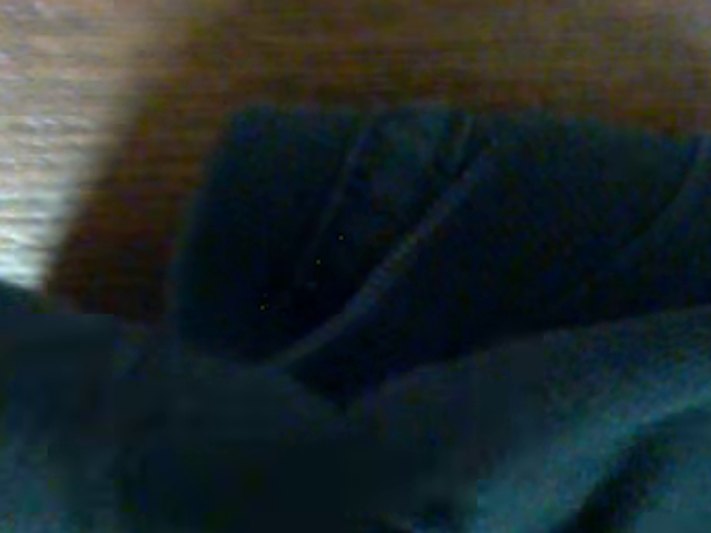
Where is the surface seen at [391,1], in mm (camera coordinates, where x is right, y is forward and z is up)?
(4, 77, 30)

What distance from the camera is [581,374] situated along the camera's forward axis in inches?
3.48

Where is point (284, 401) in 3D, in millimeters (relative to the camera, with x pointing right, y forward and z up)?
(-9, 86, -18)

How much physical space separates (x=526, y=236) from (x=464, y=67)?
0.87 inches

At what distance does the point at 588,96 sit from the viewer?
0.082m

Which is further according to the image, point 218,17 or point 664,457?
point 664,457

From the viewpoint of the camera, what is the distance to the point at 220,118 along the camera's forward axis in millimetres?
81

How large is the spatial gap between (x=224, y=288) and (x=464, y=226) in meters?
0.031

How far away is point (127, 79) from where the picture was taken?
0.079m

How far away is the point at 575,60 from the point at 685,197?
0.073 ft

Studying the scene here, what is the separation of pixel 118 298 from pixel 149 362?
0.011 meters

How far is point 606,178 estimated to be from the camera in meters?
0.084

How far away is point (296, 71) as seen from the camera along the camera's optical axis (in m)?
0.080

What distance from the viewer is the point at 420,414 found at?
88 millimetres

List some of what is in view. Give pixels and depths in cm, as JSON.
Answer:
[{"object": "dark cloth", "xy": [573, 331], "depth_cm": 8.9}]

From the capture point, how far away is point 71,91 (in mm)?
79
